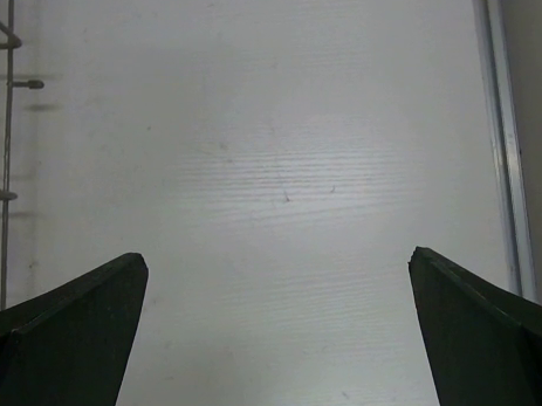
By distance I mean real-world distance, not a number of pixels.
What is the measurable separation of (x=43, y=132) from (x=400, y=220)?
0.291 meters

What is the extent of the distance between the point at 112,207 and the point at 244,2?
199 millimetres

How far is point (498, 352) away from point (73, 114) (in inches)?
14.28

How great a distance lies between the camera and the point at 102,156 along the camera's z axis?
368 millimetres

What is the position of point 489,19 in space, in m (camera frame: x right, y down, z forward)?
(0.199, -0.167, 0.407)

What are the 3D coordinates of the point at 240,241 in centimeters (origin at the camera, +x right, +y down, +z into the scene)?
(-2.3, 3.0, 36.4)

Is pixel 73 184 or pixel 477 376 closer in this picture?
pixel 477 376

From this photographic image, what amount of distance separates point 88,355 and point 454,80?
14.57 inches

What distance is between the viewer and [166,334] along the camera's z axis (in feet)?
1.158

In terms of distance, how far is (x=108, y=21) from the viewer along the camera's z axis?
14.97 inches

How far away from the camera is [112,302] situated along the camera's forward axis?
0.409 feet

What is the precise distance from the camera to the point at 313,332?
0.357m

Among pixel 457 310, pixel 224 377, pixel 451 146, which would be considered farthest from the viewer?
pixel 451 146

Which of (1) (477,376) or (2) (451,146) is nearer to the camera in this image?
(1) (477,376)

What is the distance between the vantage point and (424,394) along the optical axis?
0.355 meters

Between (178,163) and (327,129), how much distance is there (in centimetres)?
12.3

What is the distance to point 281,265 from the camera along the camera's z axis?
0.363m

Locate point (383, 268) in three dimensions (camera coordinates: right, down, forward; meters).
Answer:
(0.090, 0.052, 0.366)

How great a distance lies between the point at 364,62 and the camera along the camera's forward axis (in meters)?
0.386

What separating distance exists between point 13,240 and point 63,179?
0.058 meters

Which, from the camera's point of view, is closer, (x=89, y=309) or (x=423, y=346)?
(x=89, y=309)

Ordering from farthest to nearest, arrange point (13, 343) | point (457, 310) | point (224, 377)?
point (224, 377) → point (457, 310) → point (13, 343)

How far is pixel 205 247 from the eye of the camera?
36.2cm
